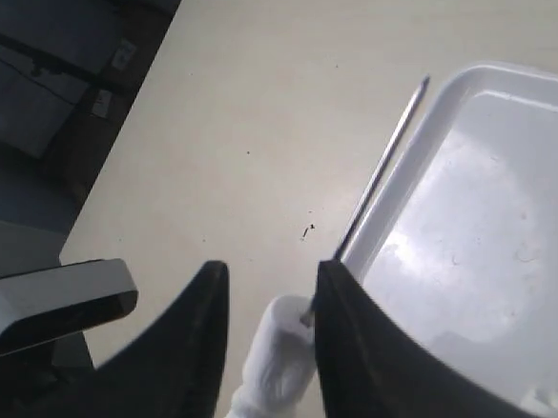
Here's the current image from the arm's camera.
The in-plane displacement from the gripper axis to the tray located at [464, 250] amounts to 11 centimeters right and 7 centimeters down.
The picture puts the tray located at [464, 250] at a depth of 28 centimeters.
